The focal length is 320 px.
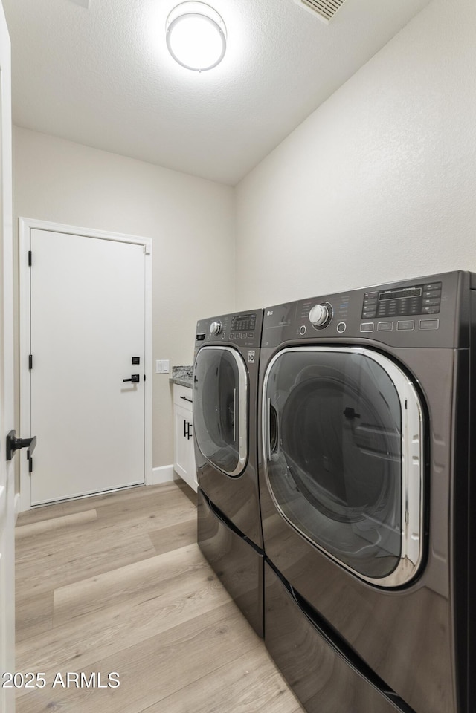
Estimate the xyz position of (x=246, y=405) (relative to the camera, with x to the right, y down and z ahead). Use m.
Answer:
(0.03, 0.19, 1.28)

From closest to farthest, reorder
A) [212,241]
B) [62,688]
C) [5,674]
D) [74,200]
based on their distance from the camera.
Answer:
[5,674], [62,688], [74,200], [212,241]

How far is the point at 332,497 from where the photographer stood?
903 mm

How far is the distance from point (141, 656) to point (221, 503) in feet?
2.03

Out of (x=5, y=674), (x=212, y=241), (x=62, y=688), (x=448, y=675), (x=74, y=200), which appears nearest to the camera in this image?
(x=448, y=675)

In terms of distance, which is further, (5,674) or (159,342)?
(159,342)

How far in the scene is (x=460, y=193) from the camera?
134 centimetres

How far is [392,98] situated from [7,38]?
1.63 metres

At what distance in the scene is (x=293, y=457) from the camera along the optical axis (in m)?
1.04

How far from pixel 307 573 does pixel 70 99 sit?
9.27 feet

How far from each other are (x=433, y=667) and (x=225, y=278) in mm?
2886

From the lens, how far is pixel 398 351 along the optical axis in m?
0.71

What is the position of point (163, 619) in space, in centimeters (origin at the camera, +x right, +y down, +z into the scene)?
(-33, 115, 140)

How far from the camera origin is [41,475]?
2.37 metres

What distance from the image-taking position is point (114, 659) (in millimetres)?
1229

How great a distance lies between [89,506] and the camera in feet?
7.86

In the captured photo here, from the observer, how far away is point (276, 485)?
112 centimetres

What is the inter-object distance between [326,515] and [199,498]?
1.10 meters

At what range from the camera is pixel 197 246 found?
298cm

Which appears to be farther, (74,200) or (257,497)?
(74,200)

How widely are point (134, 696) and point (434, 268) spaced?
2.02 m

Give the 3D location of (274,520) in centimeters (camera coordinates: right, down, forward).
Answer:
(13, 58, 113)

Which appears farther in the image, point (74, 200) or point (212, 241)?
point (212, 241)
